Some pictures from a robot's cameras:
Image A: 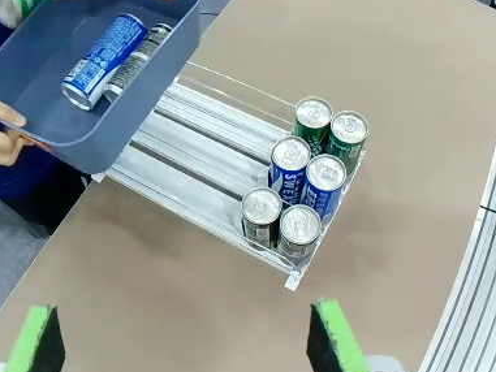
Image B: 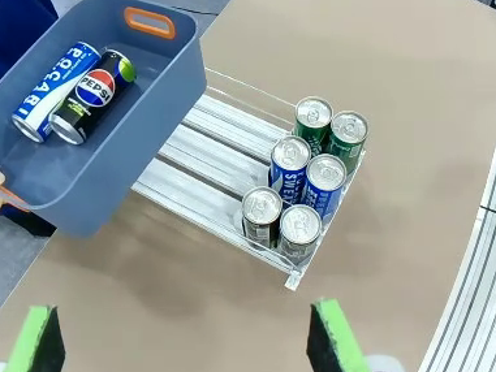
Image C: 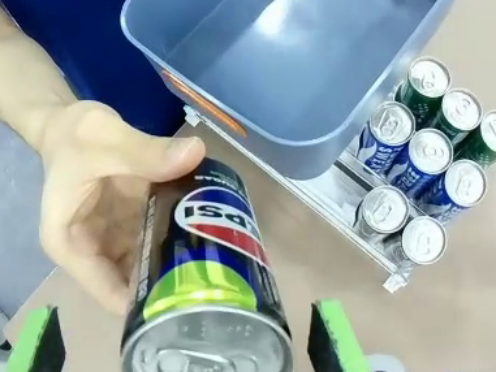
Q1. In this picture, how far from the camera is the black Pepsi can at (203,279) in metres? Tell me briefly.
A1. Roughly 0.121 m.

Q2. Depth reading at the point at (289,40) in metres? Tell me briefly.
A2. Somewhere near 0.419 m.

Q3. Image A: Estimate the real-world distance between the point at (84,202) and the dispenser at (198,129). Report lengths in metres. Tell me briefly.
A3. They're about 0.228 m apart.

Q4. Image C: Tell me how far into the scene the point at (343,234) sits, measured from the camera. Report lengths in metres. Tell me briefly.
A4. Depth: 0.623 m.

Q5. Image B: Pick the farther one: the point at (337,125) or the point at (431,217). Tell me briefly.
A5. The point at (431,217) is the more distant one.

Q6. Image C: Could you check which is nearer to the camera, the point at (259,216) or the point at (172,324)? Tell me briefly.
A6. The point at (172,324) is nearer.

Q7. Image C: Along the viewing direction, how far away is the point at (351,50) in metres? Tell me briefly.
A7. It's about 0.408 m away.

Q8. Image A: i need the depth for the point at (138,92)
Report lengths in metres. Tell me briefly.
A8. The depth is 0.518 m.

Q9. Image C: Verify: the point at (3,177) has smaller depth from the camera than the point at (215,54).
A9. no

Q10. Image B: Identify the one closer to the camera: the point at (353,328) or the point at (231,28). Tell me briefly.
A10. The point at (353,328) sits closer.

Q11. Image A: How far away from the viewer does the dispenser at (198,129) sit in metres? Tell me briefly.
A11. I'd estimate 0.787 m.

